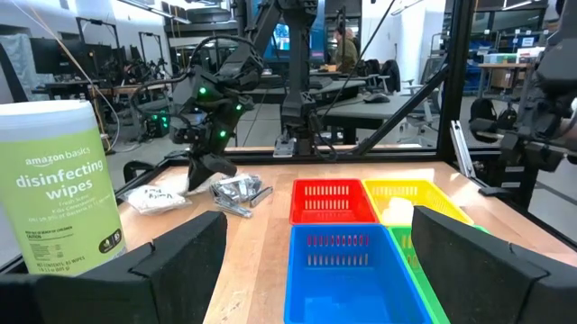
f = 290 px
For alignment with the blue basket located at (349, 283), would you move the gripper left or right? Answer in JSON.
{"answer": "right"}
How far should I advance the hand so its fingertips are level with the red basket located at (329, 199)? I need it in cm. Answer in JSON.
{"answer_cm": 39.4}
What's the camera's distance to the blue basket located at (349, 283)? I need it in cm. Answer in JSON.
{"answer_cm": 36.2}
